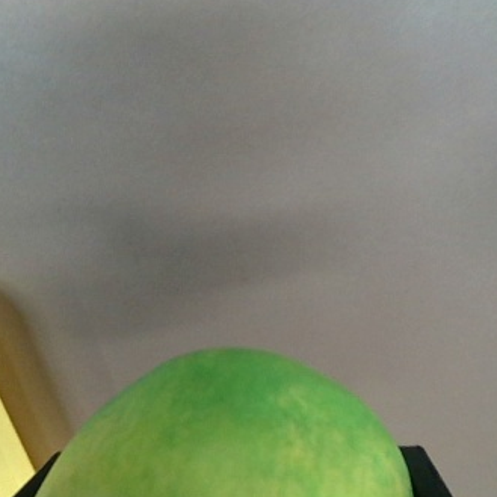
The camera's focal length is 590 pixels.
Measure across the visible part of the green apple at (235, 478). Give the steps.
Physical size: about 7.3 cm
Edges: (46, 478), (408, 478)
Apparent size = 408 - 46 = 362 px
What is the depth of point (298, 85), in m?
0.287
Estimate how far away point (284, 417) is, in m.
0.112
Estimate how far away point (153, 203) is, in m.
0.320
